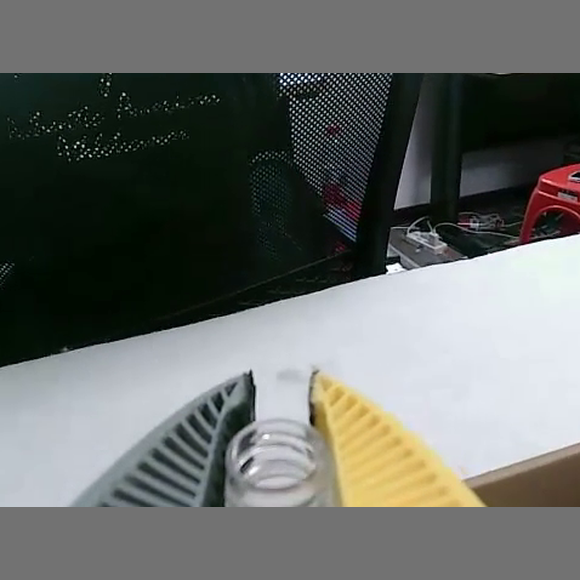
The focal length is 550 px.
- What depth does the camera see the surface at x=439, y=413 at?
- 269 mm
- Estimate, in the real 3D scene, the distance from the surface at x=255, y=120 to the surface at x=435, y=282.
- 182 mm
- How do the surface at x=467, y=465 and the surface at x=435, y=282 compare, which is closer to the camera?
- the surface at x=467, y=465
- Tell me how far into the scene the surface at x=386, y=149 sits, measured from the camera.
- 465 mm
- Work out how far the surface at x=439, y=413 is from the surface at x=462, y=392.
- 20 mm
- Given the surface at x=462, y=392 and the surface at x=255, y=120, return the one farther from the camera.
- the surface at x=255, y=120
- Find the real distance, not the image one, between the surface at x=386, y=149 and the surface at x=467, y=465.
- 294 mm
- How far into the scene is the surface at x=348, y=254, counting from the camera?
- 521 mm
